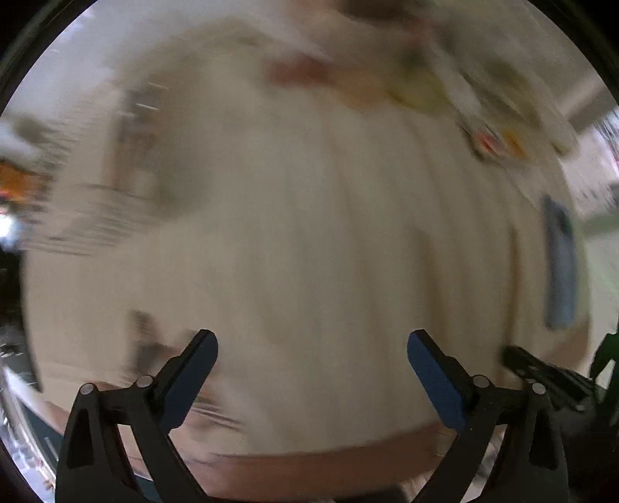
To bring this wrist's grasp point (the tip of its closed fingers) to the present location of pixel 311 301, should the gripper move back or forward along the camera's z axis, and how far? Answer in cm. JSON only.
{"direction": "forward", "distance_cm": 4.1}

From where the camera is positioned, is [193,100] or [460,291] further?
[193,100]

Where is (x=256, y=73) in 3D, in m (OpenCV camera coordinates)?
(-0.060, -0.203, 0.195)

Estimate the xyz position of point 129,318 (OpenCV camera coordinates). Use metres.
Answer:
(-0.175, 0.056, 0.174)

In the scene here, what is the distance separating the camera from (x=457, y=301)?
0.552ft

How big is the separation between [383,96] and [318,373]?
258mm

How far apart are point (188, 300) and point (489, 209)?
0.919 feet

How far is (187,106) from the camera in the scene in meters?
0.195

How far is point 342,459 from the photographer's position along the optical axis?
0.156m

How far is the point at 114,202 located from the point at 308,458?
0.320 meters

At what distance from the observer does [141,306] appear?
0.175 metres

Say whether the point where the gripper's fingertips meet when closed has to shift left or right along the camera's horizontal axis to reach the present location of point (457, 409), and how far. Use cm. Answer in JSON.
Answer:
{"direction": "right", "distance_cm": 4.7}

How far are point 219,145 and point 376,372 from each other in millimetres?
236

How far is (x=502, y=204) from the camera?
17.5 centimetres

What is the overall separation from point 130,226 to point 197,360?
0.182 meters

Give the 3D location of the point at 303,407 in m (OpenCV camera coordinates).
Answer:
(-0.006, 0.117, 0.163)

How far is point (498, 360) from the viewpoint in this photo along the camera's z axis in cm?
16.0

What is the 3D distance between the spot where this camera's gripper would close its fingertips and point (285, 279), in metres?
0.051

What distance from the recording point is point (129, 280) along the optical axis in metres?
0.178

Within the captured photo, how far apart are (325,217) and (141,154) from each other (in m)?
0.211

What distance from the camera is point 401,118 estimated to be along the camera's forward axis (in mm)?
185

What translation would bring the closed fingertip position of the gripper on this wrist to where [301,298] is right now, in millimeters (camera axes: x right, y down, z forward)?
(-7, -7, 41)

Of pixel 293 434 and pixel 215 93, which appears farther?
pixel 215 93

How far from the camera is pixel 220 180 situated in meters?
0.183

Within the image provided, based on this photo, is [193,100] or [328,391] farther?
[193,100]
